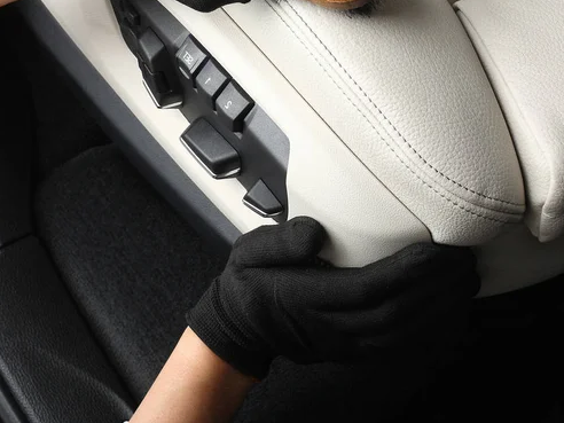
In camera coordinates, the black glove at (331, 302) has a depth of 89.1 cm.
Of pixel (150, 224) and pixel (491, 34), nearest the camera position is pixel (491, 34).
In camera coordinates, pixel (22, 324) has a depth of 103.0 cm.
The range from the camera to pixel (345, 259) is 89.7 cm.
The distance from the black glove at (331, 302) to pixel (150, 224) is 30.6 cm.
